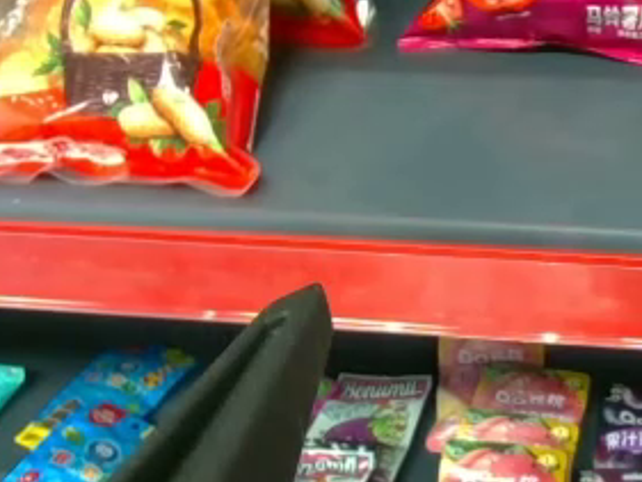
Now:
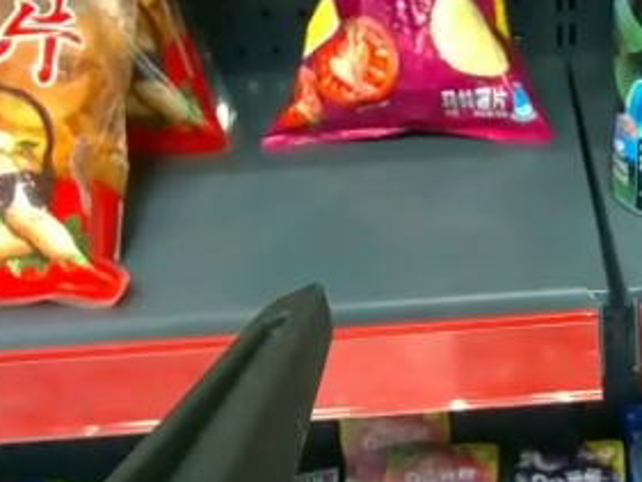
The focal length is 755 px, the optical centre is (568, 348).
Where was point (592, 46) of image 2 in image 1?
out of view
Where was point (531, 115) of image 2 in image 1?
out of view
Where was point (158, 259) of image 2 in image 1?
[288, 153]
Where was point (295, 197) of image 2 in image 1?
[426, 104]
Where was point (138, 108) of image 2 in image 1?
out of view
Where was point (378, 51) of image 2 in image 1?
out of view
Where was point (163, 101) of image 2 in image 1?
out of view
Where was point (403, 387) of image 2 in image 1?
[513, 314]
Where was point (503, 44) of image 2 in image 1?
out of view
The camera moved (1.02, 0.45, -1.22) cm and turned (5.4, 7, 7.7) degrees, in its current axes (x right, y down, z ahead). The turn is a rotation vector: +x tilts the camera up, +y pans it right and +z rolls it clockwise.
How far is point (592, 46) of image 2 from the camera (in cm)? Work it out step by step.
In image 1: out of view, so can't triangulate
Estimated depth ~ 55.4 cm
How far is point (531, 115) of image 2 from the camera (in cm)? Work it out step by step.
In image 1: out of view, so can't triangulate
Estimated depth ~ 44.7 cm
